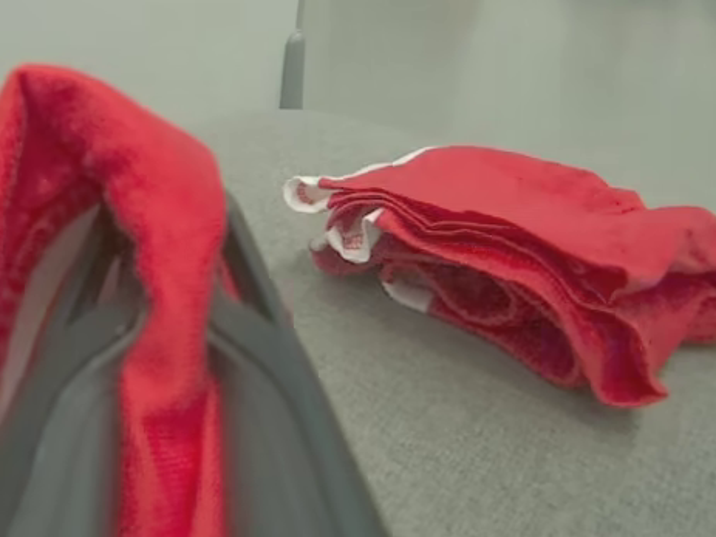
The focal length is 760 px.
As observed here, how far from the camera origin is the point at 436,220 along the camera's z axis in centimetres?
31.4

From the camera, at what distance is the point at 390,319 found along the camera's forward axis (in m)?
0.349

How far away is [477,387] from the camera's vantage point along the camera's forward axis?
1.058ft

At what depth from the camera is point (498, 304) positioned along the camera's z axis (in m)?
0.344

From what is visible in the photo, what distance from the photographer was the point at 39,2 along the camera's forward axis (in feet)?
2.217

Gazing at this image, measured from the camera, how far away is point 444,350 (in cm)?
33.8

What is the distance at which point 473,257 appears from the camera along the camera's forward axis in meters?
0.303

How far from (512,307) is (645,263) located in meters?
0.052

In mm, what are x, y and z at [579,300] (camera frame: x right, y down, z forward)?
(76, 10, 303)

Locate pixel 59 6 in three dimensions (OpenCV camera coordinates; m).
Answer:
(-0.294, -0.266, 0.701)

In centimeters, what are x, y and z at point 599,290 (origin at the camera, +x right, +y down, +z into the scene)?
(8.3, 0.6, 30.3)

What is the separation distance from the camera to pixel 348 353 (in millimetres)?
324

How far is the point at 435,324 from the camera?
351mm
